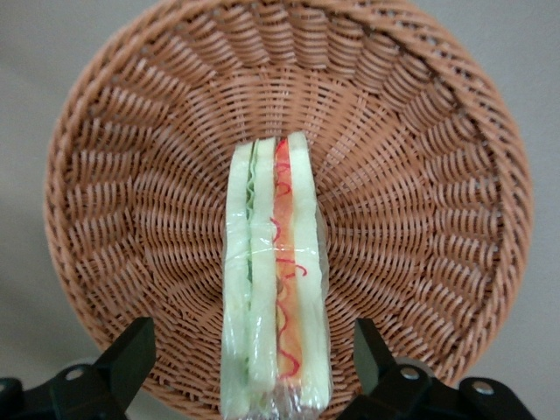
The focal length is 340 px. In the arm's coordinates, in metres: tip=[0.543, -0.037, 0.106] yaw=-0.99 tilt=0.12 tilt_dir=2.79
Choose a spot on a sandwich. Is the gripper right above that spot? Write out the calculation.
Sandwich: pixel (276, 280)
Spot straight below the gripper: (257, 323)
Offset right in the picture ≈ 0.009 m
Offset up in the picture ≈ 0.021 m
Picture right, in the arm's axes = (cos(yaw), sin(yaw)) = (cos(-0.99), sin(-0.99)) = (0.549, -0.836)
Picture up, in the arm's axes = (-sin(yaw), cos(yaw)) = (0.836, 0.549)
Move = offset right × picture right + offset up × picture up = 0.009 × (0.549, -0.836) + 0.021 × (0.836, 0.549) = (0.022, 0.004) m
New position = tip + move = (0.543, -0.037) + (0.022, 0.004) = (0.565, -0.033) m
Distance to move = √(0.022² + 0.004²) = 0.022 m
Lined up (within 0.02 m)? 0.022 ≥ 0.02, so no
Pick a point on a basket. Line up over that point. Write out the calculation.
Basket: pixel (420, 175)
Spot straight below the gripper: (257, 323)
Offset right in the picture ≈ 0.098 m
Offset up in the picture ≈ 0.061 m
Picture right, in the arm's axes = (cos(yaw), sin(yaw)) = (cos(-0.99), sin(-0.99)) = (0.549, -0.836)
Picture up, in the arm's axes = (-sin(yaw), cos(yaw)) = (0.836, 0.549)
Move = offset right × picture right + offset up × picture up = 0.098 × (0.549, -0.836) + 0.061 × (0.836, 0.549) = (0.105, -0.048) m
New position = tip + move = (0.543, -0.037) + (0.105, -0.048) = (0.648, -0.085) m
Distance to move = √(0.105² + (-0.048)²) = 0.115 m
Lined up before the move (within 0.02 m)? 0.115 ≥ 0.02, so no
